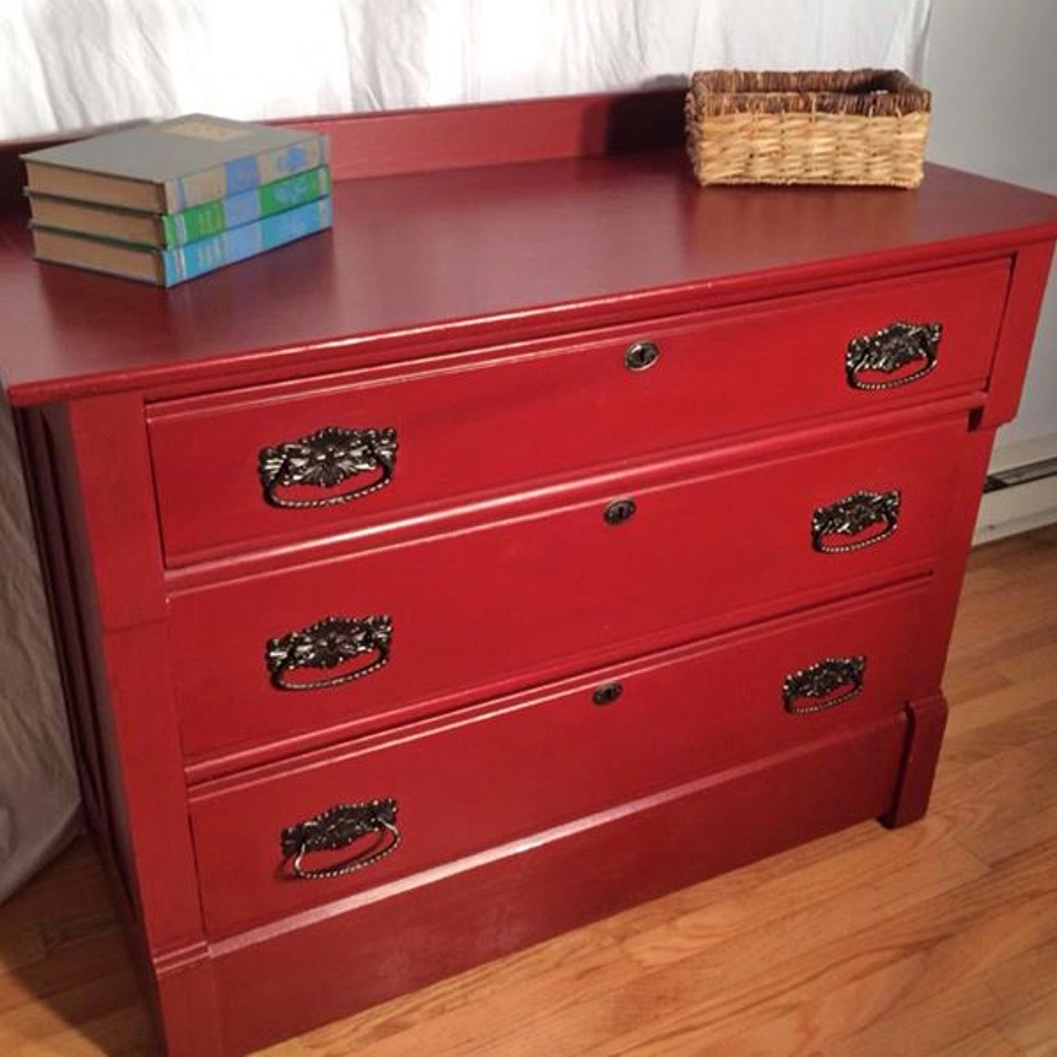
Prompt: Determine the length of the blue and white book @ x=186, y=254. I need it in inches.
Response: Roughly 9.2in.

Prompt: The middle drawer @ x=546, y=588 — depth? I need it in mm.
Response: I'd say 1779mm.

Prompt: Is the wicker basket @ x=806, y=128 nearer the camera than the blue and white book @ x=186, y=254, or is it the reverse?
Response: The blue and white book is the nearer one.

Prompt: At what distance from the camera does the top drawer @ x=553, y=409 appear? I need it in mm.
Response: I'd estimate 1686mm.

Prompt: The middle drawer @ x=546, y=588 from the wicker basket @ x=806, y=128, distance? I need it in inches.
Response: I get 19.3in.

